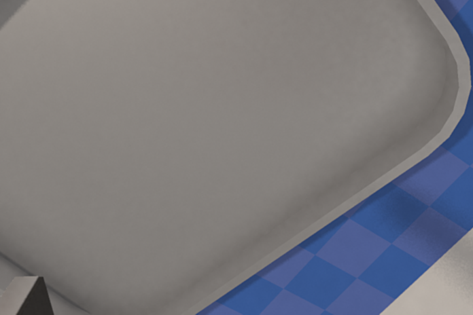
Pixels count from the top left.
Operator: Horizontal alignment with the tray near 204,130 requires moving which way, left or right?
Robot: left
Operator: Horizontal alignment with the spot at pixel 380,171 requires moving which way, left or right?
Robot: right
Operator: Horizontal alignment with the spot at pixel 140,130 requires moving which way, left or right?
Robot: left
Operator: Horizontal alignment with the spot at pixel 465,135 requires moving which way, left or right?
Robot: right
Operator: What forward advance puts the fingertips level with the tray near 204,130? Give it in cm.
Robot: 15.2 cm
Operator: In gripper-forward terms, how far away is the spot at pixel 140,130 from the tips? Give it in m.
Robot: 0.152 m
